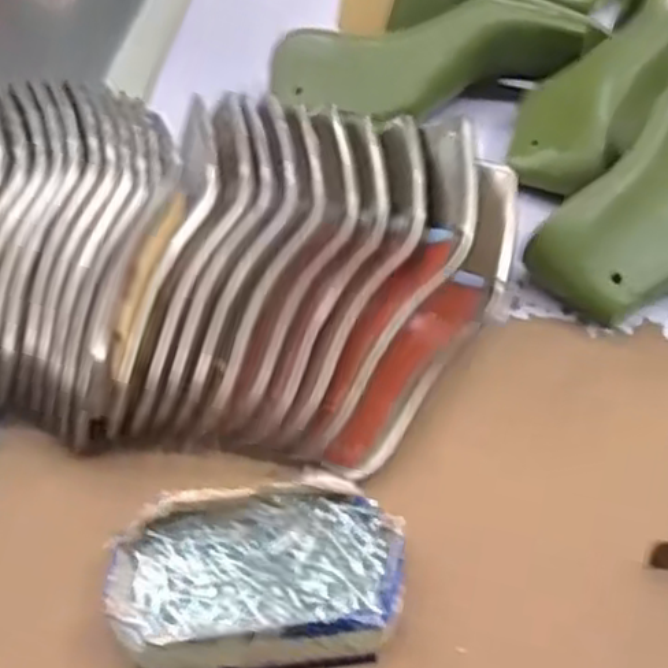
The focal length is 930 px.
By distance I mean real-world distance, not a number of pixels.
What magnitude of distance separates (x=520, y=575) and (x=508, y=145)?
32.5cm

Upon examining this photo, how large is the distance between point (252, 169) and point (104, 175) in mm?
85

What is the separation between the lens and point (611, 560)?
448 millimetres

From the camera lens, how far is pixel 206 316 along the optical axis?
487 mm

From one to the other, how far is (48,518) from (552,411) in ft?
0.88

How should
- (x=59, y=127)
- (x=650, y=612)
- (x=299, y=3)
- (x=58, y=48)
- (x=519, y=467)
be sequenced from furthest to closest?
(x=58, y=48) → (x=299, y=3) → (x=59, y=127) → (x=519, y=467) → (x=650, y=612)

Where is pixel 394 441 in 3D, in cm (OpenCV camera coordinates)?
(3.2, 5.6, 48.5)

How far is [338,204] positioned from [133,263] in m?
0.13

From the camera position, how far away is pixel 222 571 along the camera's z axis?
0.43 m

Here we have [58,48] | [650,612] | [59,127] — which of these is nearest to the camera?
[650,612]

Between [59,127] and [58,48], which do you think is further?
[58,48]

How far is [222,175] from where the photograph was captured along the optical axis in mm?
529

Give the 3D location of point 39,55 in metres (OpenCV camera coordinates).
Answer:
(-0.356, -0.336, 1.105)

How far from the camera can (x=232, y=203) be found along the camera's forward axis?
0.52 meters

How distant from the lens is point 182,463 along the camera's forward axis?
1.593 feet

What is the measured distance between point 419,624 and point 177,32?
56.0cm

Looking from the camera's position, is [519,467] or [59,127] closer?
[519,467]

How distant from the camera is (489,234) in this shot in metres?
0.56

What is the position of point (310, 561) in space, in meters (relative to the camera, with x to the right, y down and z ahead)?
(-0.011, 0.103, 0.425)

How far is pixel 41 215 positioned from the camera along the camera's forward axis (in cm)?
52.0

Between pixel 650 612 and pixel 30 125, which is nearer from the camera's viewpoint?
pixel 650 612

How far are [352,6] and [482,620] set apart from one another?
0.50 m

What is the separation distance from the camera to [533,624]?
430 millimetres
